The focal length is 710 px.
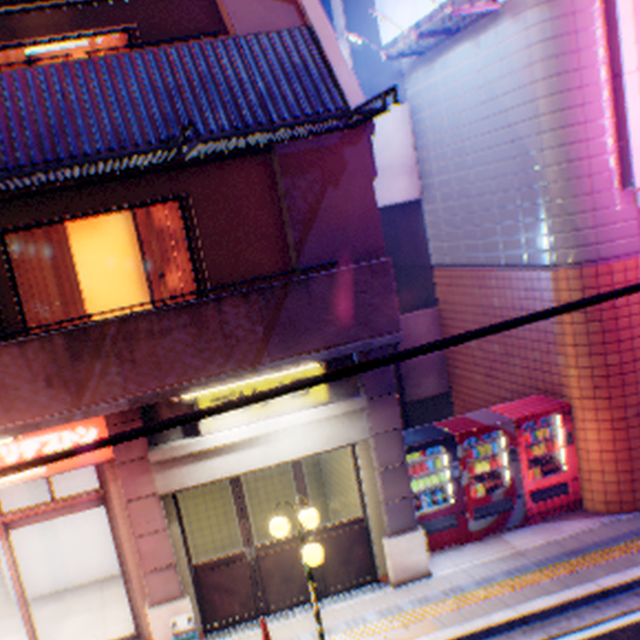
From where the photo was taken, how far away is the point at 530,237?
13.3 metres

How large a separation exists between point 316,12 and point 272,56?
1.06 m

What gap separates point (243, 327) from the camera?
9.60 m

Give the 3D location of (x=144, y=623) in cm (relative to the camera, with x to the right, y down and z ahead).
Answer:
(-283, 488, 1071)

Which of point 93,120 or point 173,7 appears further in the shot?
point 173,7

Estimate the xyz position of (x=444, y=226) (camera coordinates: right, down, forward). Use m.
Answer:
(2.60, -1.97, 16.05)

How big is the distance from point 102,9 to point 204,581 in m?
9.43

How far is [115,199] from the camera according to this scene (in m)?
10.2

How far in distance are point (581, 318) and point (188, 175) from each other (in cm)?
710

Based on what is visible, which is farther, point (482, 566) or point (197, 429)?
point (482, 566)

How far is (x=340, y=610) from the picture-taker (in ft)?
36.7

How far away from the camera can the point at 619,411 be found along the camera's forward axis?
1286cm

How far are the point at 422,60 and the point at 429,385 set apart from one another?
716 centimetres

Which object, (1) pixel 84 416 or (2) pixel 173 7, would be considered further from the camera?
(2) pixel 173 7

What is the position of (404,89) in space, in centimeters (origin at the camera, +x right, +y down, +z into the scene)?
(176, -504, 1646)

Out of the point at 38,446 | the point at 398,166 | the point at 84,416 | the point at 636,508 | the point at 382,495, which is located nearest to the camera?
the point at 84,416

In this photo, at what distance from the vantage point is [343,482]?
1319 centimetres

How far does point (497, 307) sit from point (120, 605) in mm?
9323

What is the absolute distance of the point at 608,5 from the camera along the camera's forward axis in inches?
468

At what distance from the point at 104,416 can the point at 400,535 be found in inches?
206

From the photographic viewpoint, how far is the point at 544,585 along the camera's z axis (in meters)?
11.1

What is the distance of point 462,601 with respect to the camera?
11.0 metres

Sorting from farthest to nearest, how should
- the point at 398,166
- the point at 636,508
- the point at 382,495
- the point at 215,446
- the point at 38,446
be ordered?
the point at 398,166 > the point at 636,508 > the point at 382,495 > the point at 215,446 > the point at 38,446
